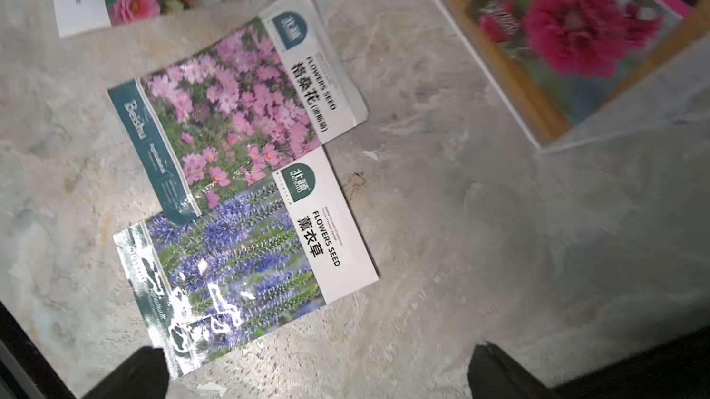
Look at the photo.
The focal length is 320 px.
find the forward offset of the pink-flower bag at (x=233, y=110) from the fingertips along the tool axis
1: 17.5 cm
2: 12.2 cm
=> 1
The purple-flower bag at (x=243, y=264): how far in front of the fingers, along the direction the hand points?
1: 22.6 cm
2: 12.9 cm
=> 2
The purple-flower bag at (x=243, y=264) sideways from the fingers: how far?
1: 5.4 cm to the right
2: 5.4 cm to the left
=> 2
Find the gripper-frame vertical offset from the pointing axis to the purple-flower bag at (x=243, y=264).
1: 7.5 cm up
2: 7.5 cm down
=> 2
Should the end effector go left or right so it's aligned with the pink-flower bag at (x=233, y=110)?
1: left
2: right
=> 1
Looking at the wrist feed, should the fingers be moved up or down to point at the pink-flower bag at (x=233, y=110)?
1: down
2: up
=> 2
